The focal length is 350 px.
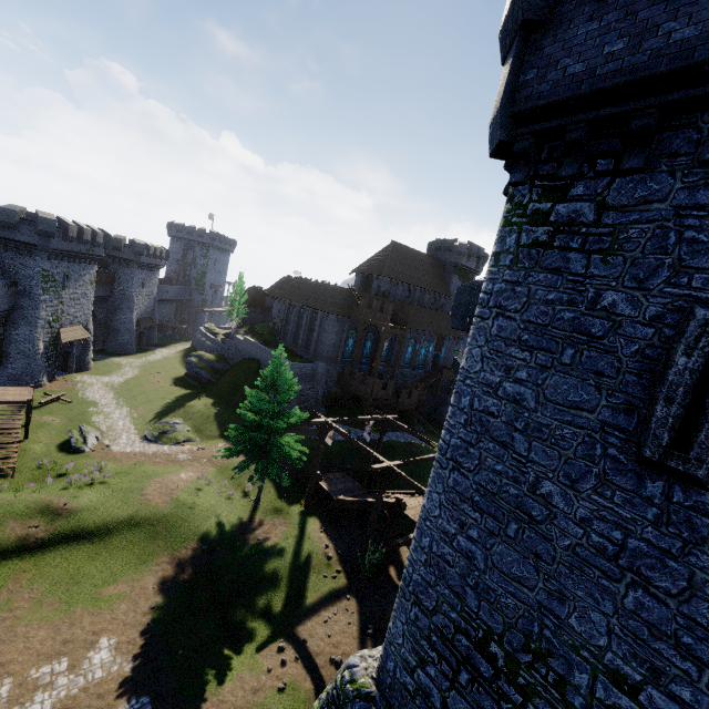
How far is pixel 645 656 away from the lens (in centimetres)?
543

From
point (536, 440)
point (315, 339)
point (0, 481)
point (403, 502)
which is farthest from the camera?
point (315, 339)

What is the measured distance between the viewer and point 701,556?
5051 millimetres

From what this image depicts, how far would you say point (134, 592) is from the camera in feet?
55.5

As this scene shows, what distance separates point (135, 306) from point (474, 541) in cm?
6232

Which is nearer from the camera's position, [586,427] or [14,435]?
[586,427]

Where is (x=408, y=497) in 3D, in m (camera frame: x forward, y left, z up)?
(22.03, -3.34, -8.92)

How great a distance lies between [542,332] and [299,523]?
20909 millimetres

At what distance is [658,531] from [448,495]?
3807mm

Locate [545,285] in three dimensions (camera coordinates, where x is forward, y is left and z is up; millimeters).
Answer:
(6953, -3748, 1358)

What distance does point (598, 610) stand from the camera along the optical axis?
5.91 m

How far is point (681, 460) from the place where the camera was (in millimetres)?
5109

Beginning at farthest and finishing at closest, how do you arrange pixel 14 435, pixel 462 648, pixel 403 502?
pixel 14 435, pixel 403 502, pixel 462 648

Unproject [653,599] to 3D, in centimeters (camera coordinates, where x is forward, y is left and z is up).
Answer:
(541, -456, -374)

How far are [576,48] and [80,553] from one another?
88.3 ft

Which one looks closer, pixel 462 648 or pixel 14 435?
pixel 462 648

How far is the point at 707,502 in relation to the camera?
505cm

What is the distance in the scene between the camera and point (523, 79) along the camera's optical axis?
711 cm

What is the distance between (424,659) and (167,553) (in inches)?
648

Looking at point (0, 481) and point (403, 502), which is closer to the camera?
point (403, 502)

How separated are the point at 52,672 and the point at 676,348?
2118 cm

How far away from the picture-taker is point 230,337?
52469 millimetres

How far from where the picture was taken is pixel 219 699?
13023 millimetres
